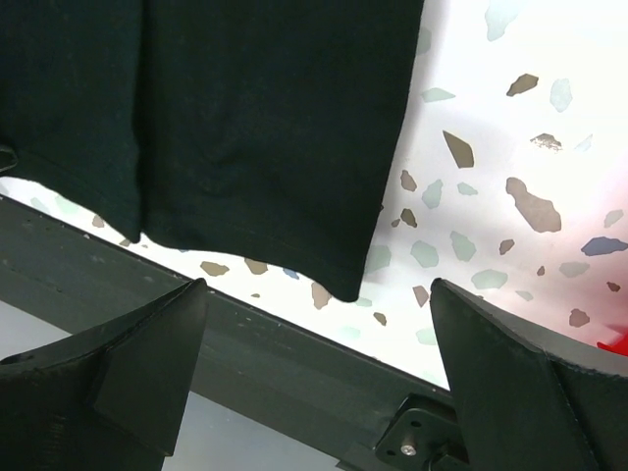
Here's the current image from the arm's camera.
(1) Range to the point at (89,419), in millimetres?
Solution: 73 millimetres
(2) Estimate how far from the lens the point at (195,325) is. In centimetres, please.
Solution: 13.4 centimetres
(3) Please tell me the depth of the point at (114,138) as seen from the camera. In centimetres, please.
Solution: 19.0 centimetres
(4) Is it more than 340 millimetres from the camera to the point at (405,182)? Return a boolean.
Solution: false
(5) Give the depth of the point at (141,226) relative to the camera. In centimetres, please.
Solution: 21.7 centimetres
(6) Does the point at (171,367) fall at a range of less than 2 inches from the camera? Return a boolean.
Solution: false
